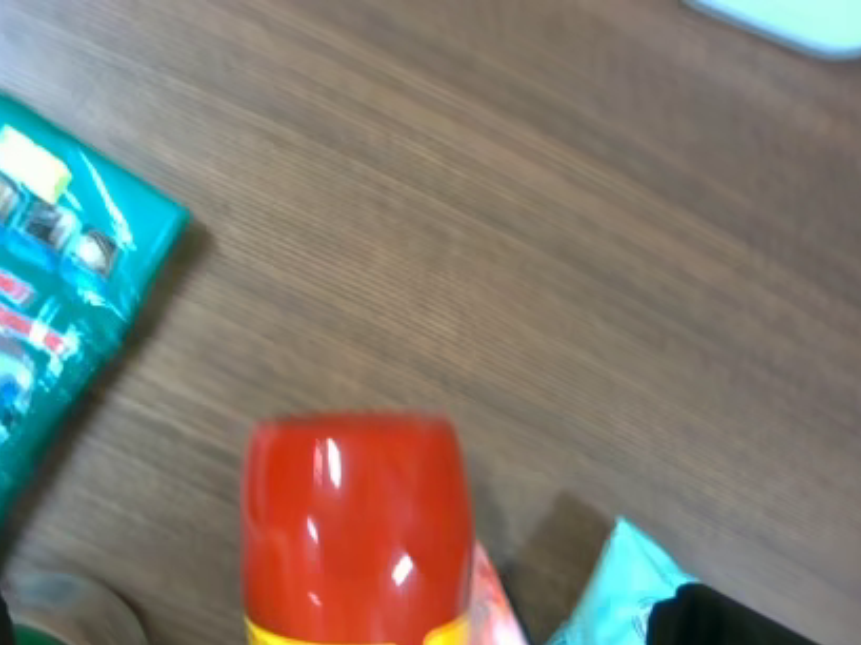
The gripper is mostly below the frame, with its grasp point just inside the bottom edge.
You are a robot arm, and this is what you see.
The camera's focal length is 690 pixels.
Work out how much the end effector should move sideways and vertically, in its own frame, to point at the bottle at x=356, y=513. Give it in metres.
0.004 to the right, then 0.024 down

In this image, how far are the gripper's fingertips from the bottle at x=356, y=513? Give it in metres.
0.061

